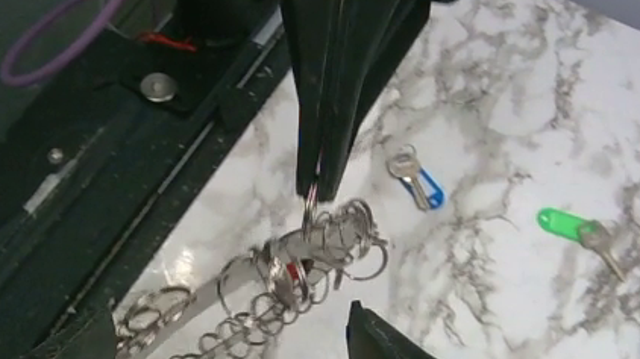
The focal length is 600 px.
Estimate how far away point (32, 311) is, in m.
0.39
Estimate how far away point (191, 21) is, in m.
0.49
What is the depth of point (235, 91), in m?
0.51
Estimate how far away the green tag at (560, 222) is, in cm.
47.4
